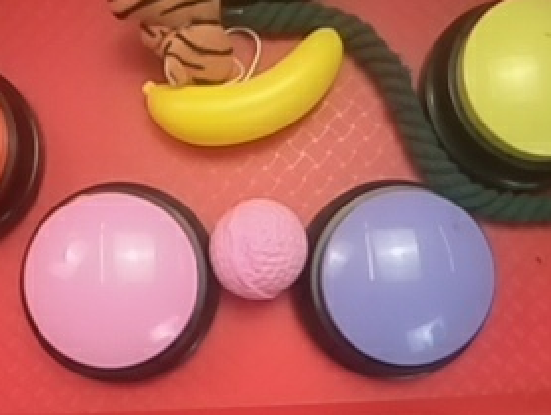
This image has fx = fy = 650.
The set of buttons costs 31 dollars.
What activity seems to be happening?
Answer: Unclear; perhaps sorting or picking up toys
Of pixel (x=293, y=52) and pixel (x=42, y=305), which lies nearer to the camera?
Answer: Pixel (x=42, y=305).
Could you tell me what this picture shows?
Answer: Several colourful dome-shaped buttons with black bases sit on a red surface with a pink ball, a yellow toy banana, a dark green rope and part of a tiger-striped plush.
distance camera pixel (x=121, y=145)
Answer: Approx. 298 millimetres.
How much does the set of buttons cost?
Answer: The set of buttons costs 31 dollars.
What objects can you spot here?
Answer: Round buttons, toy banana, textured ball, rope, striped plush
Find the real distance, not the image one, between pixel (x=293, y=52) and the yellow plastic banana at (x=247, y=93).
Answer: Approx. 30 millimetres.
